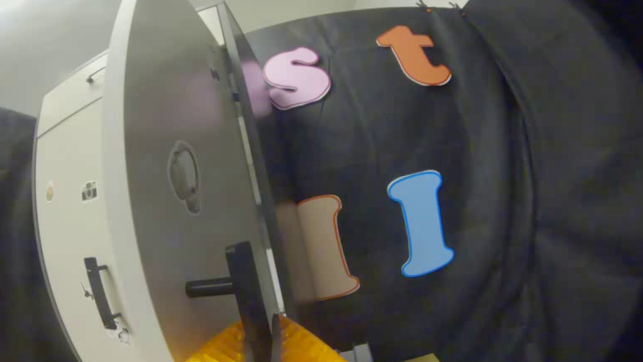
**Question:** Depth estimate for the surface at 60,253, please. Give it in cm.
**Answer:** Approximately 29.3 centimetres

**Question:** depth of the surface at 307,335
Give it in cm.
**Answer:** Approximately 11.0 centimetres

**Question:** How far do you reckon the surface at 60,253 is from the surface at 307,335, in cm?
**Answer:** Approximately 49.7 centimetres

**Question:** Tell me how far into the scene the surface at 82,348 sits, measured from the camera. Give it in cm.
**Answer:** Approximately 26.0 centimetres

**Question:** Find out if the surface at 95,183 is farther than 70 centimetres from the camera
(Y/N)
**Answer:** N

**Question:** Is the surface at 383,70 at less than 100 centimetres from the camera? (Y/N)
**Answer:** Y

